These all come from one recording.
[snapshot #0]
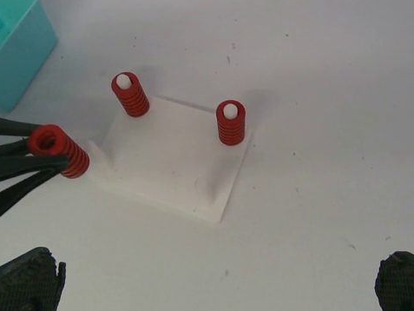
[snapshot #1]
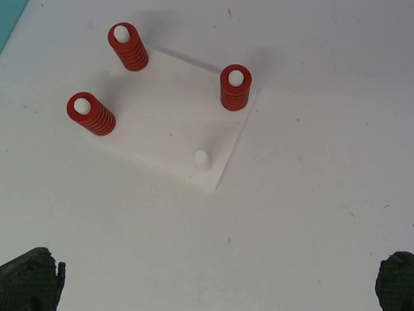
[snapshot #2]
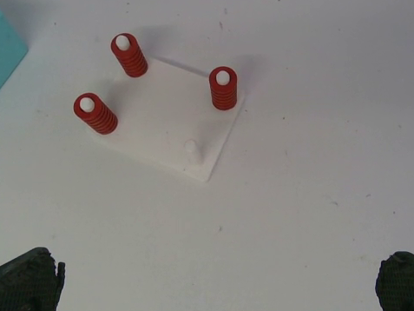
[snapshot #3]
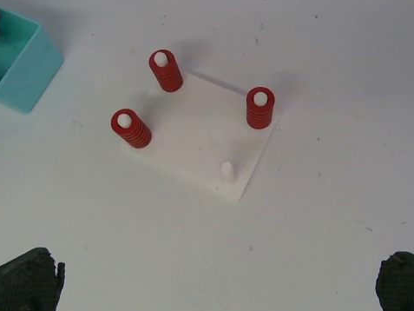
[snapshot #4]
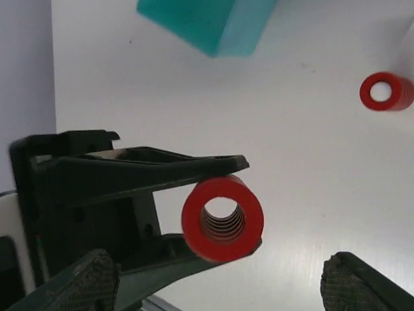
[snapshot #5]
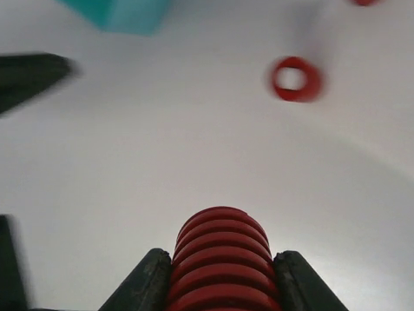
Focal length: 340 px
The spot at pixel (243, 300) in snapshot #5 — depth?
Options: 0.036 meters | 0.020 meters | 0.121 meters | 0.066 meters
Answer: 0.066 meters
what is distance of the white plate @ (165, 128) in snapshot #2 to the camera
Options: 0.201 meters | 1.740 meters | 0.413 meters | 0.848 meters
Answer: 0.413 meters
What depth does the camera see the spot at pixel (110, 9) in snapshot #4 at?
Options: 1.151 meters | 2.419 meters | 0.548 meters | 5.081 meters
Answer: 0.548 meters
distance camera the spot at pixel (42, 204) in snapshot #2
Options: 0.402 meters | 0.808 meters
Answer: 0.402 meters
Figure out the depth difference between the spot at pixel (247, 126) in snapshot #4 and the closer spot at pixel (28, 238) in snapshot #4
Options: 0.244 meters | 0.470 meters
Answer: 0.244 meters
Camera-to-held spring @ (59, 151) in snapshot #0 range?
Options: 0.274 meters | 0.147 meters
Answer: 0.274 meters
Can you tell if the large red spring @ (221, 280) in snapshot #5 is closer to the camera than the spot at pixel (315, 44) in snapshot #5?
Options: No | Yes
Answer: Yes
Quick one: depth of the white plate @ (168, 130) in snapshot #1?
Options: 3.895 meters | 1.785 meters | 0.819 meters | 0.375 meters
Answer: 0.375 meters
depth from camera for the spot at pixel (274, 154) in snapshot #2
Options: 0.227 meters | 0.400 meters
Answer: 0.400 meters
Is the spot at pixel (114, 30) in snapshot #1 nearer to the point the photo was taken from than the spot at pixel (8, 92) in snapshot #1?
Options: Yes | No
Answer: Yes
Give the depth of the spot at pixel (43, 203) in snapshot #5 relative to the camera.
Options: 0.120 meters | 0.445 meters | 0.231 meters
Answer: 0.445 meters
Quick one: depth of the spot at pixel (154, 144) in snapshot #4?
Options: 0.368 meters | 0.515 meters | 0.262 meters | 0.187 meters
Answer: 0.515 meters
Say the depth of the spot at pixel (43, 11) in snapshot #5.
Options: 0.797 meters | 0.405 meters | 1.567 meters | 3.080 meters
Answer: 0.405 meters
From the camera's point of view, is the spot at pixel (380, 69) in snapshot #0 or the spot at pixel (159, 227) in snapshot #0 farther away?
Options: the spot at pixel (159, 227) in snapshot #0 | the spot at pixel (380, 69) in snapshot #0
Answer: the spot at pixel (380, 69) in snapshot #0
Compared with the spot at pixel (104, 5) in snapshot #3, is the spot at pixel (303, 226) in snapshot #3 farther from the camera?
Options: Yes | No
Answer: No
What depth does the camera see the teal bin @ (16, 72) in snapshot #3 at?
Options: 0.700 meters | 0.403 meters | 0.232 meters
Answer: 0.403 meters
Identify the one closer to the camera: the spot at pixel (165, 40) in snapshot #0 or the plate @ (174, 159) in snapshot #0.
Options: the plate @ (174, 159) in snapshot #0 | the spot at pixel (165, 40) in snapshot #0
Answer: the plate @ (174, 159) in snapshot #0
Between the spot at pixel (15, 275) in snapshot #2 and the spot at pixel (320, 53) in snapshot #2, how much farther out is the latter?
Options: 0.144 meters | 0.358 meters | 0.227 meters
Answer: 0.358 meters
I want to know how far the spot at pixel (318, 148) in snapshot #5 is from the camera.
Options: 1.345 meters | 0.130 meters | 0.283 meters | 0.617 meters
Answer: 0.283 meters
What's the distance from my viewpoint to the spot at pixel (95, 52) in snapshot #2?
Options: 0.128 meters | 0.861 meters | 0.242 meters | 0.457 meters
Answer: 0.457 meters
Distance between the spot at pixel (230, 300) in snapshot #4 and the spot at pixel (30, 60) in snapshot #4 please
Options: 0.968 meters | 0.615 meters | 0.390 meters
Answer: 0.615 meters
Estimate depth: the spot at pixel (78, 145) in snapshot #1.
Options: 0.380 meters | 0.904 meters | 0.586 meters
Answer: 0.380 meters
